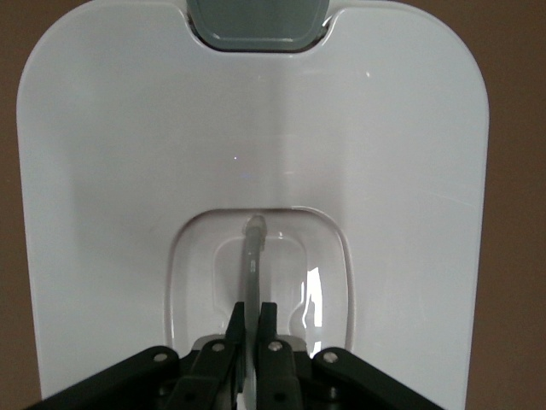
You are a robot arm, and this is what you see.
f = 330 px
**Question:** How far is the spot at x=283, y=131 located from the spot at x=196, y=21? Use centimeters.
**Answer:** 6.3 cm

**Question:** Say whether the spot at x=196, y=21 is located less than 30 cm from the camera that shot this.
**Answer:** Yes

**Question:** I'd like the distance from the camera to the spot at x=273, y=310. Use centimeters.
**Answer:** 15.3 cm

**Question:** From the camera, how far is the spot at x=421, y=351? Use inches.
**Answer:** 7.5 in

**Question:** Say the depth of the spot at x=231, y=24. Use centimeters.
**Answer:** 14.6 cm

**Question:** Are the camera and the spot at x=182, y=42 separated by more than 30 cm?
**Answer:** No

